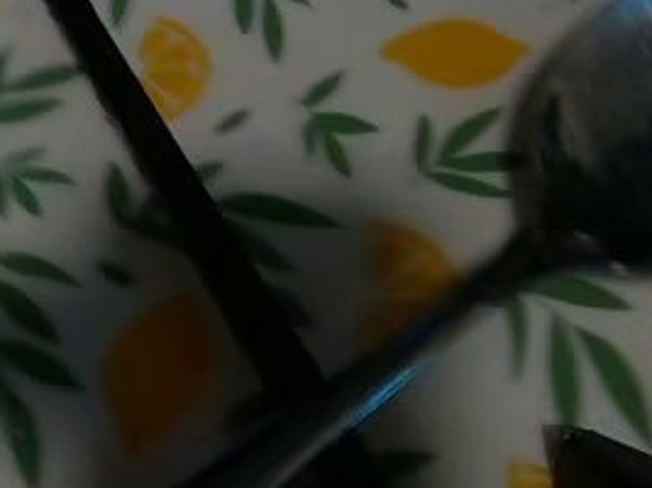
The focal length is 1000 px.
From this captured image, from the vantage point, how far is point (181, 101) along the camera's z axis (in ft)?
0.530

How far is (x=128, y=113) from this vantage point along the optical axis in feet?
0.522

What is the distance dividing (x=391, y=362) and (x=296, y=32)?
65 mm

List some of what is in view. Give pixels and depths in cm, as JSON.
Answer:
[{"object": "thin black stick", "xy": [133, 106], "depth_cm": 16.0}]

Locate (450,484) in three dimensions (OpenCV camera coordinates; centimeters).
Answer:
(1.5, 2.9, 12.2)

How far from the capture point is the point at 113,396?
129 mm

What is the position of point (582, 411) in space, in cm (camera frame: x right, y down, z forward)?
(3.2, 2.1, 13.1)

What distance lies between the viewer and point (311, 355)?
0.134m

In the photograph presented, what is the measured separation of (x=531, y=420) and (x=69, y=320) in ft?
0.207

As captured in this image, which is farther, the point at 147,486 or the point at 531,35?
the point at 531,35

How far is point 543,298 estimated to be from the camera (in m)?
0.140

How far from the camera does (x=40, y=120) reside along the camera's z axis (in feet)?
0.516

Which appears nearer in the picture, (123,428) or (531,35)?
(123,428)

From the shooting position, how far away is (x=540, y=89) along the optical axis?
15.8 centimetres

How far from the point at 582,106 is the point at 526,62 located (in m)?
0.024

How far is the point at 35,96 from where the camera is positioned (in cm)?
16.0

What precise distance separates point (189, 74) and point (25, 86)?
1.05 inches
